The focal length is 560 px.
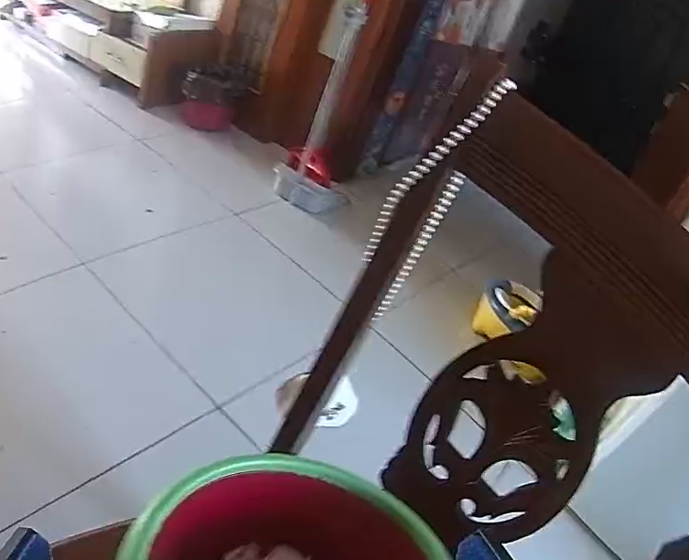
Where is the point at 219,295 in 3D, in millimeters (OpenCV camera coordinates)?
(-346, 39, 1536)

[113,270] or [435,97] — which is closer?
[113,270]

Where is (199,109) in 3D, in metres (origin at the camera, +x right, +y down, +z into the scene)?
(-0.579, -0.738, 2.252)

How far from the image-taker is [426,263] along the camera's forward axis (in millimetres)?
2090

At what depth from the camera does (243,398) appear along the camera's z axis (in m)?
1.284

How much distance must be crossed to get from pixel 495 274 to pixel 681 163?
109.0 cm

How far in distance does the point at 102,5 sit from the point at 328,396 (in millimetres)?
2485

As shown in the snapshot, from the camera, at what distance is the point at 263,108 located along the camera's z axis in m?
2.332

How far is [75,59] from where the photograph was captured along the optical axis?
2.588 m

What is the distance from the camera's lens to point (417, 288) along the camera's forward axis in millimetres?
1938

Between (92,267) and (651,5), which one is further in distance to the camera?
(651,5)

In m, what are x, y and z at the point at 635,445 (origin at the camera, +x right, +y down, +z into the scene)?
(0.752, 0.373, 1.246)

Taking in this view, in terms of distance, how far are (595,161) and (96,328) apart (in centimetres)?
120.6

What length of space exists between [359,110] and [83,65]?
151.9 cm

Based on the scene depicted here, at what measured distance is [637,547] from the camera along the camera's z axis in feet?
4.238

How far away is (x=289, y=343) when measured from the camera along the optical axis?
1.486 meters

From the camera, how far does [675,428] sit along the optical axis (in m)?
1.171

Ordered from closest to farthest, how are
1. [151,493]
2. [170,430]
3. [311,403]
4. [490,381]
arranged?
[490,381], [311,403], [151,493], [170,430]

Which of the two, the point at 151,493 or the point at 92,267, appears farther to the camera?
the point at 92,267

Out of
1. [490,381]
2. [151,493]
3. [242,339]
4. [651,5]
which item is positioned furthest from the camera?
[651,5]

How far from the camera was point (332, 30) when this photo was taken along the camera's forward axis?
6.836 ft

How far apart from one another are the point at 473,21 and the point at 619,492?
208.1cm

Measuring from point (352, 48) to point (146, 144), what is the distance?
87.9 cm
